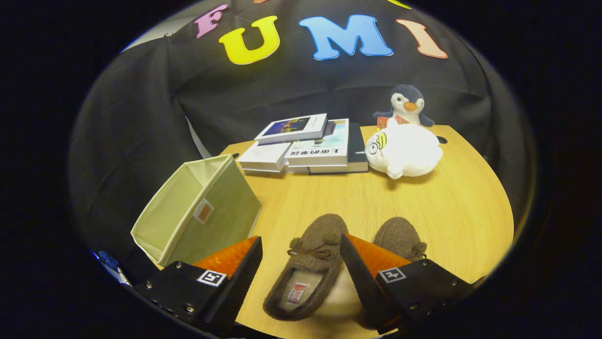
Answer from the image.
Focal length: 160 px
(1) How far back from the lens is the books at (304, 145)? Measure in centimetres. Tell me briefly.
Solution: Around 45 centimeters.
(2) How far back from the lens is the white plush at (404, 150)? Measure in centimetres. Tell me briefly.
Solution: Around 29 centimeters.
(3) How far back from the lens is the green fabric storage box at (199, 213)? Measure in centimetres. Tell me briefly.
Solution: Around 21 centimeters.
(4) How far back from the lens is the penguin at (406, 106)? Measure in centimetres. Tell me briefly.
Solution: Around 33 centimeters.
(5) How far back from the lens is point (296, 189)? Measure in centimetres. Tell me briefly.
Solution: Around 41 centimeters.
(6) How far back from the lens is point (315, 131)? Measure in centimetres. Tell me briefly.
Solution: Around 46 centimeters.
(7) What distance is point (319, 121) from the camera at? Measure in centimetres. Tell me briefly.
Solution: 52 centimeters or so.
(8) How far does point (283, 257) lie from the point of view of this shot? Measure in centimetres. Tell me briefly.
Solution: Its depth is about 26 centimeters.
